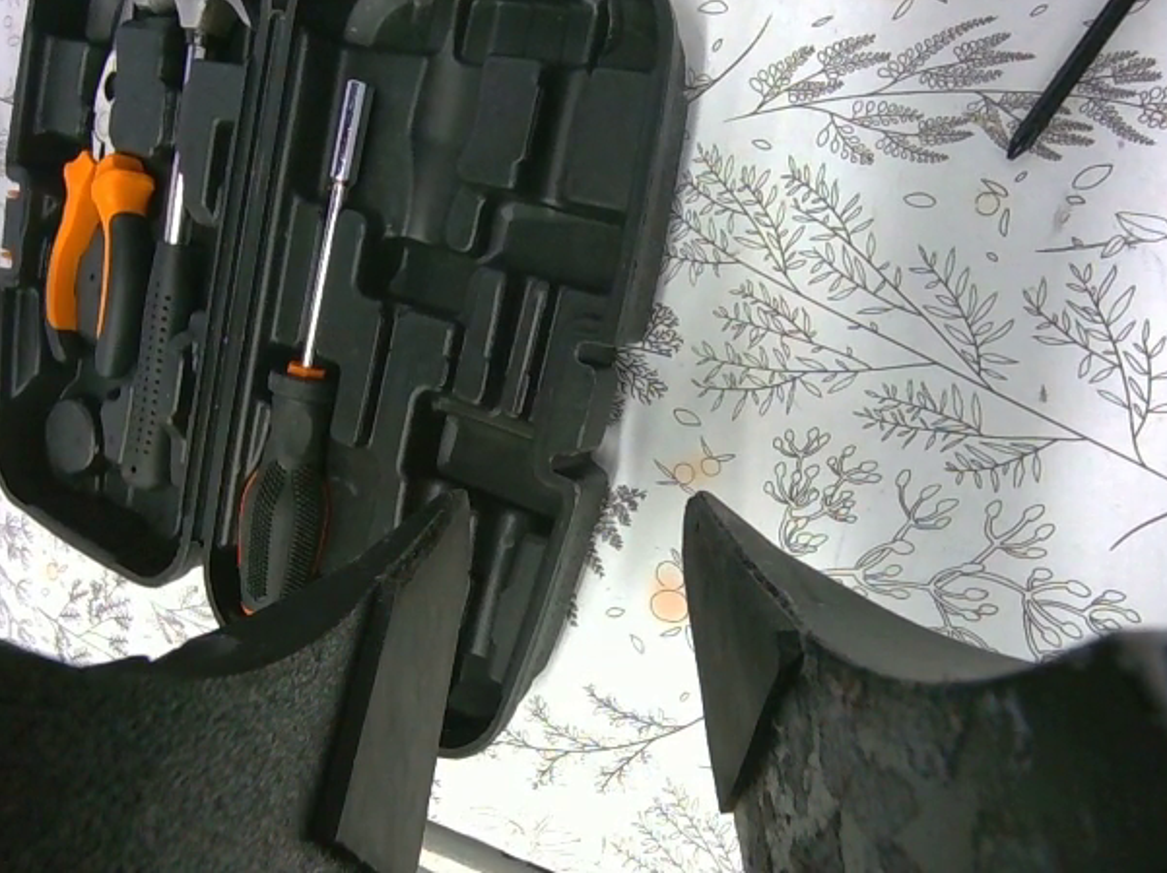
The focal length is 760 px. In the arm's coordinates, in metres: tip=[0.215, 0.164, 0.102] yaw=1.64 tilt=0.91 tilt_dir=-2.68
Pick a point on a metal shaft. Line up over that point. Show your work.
Metal shaft: pixel (344, 165)
Spot straight below the gripper: (715, 462)
Error right in the image: about -0.121 m
Error up in the image: about 0.100 m
Image right, in the arm's axes = (cos(yaw), sin(yaw)) = (cos(1.64), sin(1.64)) = (-0.069, 0.998)
Image up, in the arm's axes = (-sin(yaw), cos(yaw)) = (-0.998, -0.069)
Move = error right * image right + error up * image up = -0.121 * (-0.069, 0.998) + 0.100 * (-0.998, -0.069) = (-0.091, -0.128) m
Goal = tip + move = (0.215, 0.164) + (-0.091, -0.128) = (0.124, 0.036) m
Distance to move = sqrt((-0.091)^2 + (-0.128)^2) = 0.157 m
Lined up to begin with (within 0.02 m)? 0.157 >= 0.02, so no
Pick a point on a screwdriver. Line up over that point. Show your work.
Screwdriver: pixel (284, 515)
Spot straight below the gripper: (715, 462)
Error right in the image: about -0.147 m
Error up in the image: about -0.022 m
Image right, in the arm's axes = (cos(yaw), sin(yaw)) = (cos(1.64), sin(1.64)) = (-0.069, 0.998)
Image up, in the arm's axes = (-sin(yaw), cos(yaw)) = (-0.998, -0.069)
Move = error right * image right + error up * image up = -0.147 * (-0.069, 0.998) + (-0.022) * (-0.998, -0.069) = (0.032, -0.145) m
Goal = tip + move = (0.215, 0.164) + (0.032, -0.145) = (0.247, 0.019) m
Distance to move = sqrt(0.032^2 + (-0.145)^2) = 0.148 m
Lined up to begin with (within 0.02 m)? 0.148 >= 0.02, so no
